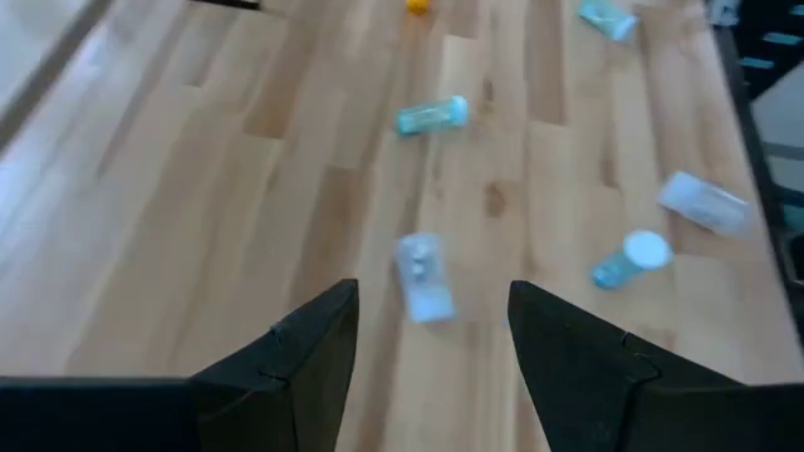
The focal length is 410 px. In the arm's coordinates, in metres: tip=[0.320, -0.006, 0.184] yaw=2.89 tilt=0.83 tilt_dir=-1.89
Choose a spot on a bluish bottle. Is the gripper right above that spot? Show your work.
Bluish bottle: pixel (422, 276)
Spot straight below the gripper: (399, 387)
Offset right in the image: about 0.015 m
Offset up in the image: about 0.074 m
Image right, in the arm's axes = (cos(yaw), sin(yaw)) = (cos(2.89), sin(2.89)) = (-0.969, 0.249)
Image up, in the arm's axes = (-sin(yaw), cos(yaw)) = (-0.249, -0.969)
Move = offset right * image right + offset up * image up = 0.015 * (-0.969, 0.249) + 0.074 * (-0.249, -0.969) = (-0.033, -0.068) m
Goal = tip + move = (0.320, -0.006) + (-0.033, -0.068) = (0.287, -0.074) m
Distance to move = sqrt((-0.033)^2 + (-0.068)^2) = 0.076 m
Lined up (within 0.02 m)? 0.076 >= 0.02, so no
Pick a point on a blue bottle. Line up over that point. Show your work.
Blue bottle: pixel (431, 116)
Spot straight below the gripper: (399, 387)
Offset right in the image: about 0.028 m
Offset up in the image: about 0.233 m
Image right, in the arm's axes = (cos(yaw), sin(yaw)) = (cos(2.89), sin(2.89)) = (-0.969, 0.249)
Image up, in the arm's axes = (-sin(yaw), cos(yaw)) = (-0.249, -0.969)
Move = offset right * image right + offset up * image up = 0.028 * (-0.969, 0.249) + 0.233 * (-0.249, -0.969) = (-0.085, -0.219) m
Goal = tip + move = (0.320, -0.006) + (-0.085, -0.219) = (0.235, -0.225) m
Distance to move = sqrt((-0.085)^2 + (-0.219)^2) = 0.235 m
Lined up already (within 0.02 m)? 0.235 >= 0.02, so no
